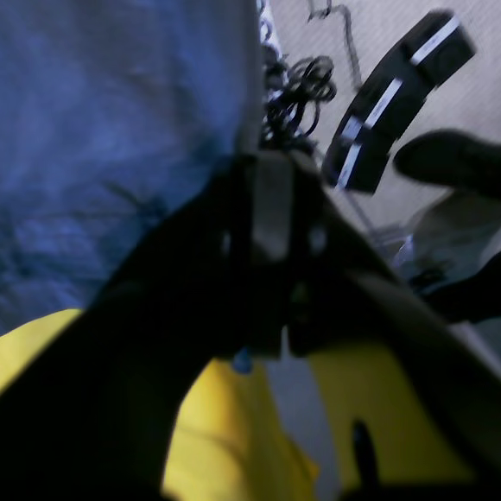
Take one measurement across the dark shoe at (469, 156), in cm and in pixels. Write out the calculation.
Physical span ≈ 11.0 cm
Endpoints: (463, 189), (474, 137)
Span in the image = sqrt((474 - 463)^2 + (189 - 137)^2) = 53 px
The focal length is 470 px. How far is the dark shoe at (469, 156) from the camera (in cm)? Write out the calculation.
Distance from the camera = focal length * physical span / span in the image = 470 * 11.0 / 53 = 97.5 cm
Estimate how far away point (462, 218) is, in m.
1.050
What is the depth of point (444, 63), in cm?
87.1
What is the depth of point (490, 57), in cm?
91.5
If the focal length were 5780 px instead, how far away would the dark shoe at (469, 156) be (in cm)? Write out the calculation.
Distance from the camera = focal length * physical span / span in the image = 5780 * 11.0 / 53 = 1199.6 cm
